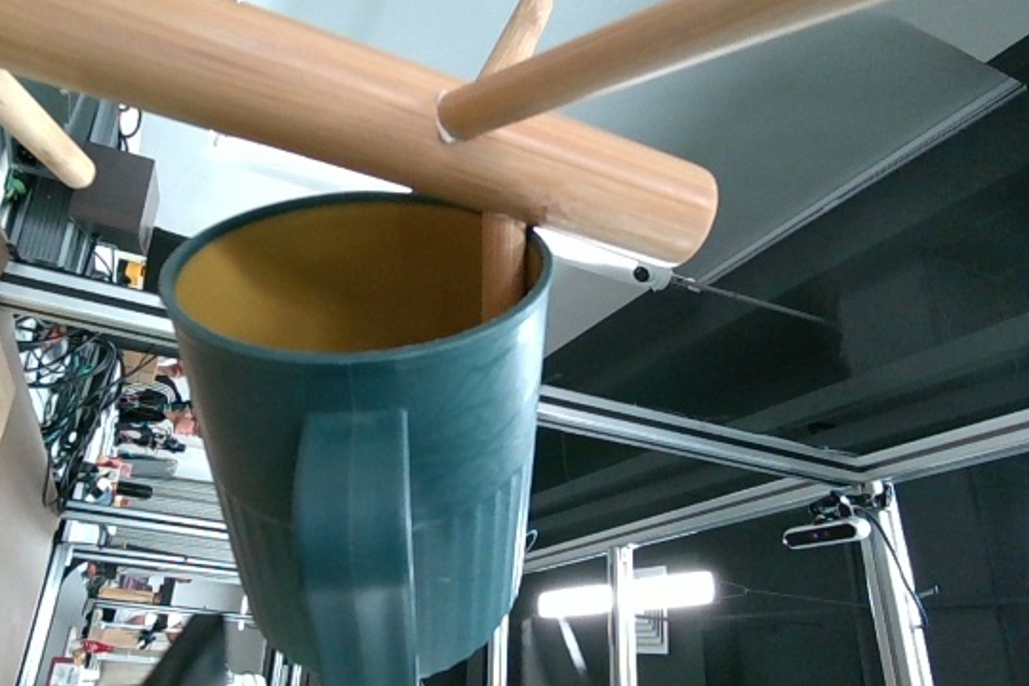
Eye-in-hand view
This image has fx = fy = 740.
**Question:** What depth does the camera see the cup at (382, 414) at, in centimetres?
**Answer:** 12.8 centimetres

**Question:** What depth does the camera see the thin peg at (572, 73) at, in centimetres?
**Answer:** 12.7 centimetres

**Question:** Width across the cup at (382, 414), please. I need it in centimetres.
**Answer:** 6.7 centimetres

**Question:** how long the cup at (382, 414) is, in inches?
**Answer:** 4.5 inches

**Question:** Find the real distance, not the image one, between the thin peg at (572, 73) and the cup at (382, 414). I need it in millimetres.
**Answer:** 67 millimetres

